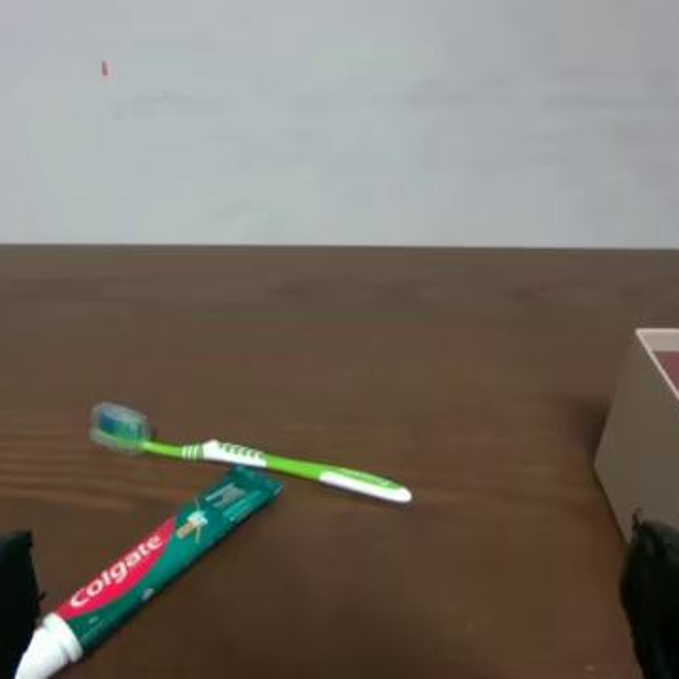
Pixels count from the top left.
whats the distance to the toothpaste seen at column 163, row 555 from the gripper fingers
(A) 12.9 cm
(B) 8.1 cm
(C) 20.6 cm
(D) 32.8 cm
(C)
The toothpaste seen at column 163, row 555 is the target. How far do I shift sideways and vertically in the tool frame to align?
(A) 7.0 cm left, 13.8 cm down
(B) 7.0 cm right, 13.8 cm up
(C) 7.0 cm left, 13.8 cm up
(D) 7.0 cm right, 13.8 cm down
(A)
